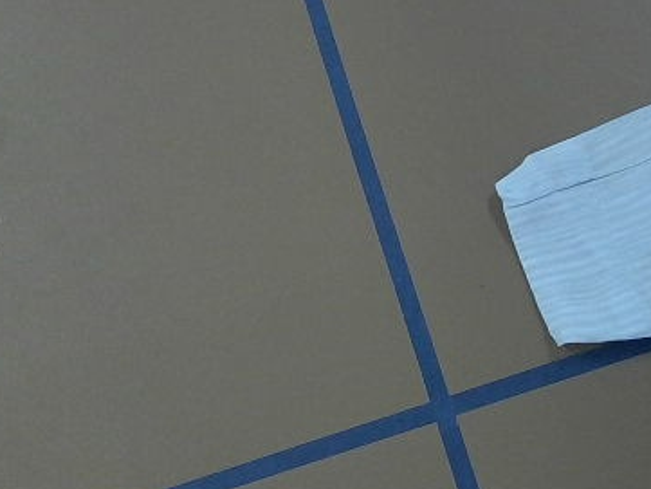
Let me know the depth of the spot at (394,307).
42.6 centimeters

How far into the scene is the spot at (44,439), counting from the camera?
44.8 centimeters

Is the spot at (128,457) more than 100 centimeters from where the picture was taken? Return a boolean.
false

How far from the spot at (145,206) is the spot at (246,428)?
13.2 centimeters

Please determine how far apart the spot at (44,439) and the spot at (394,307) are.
19.1 centimeters

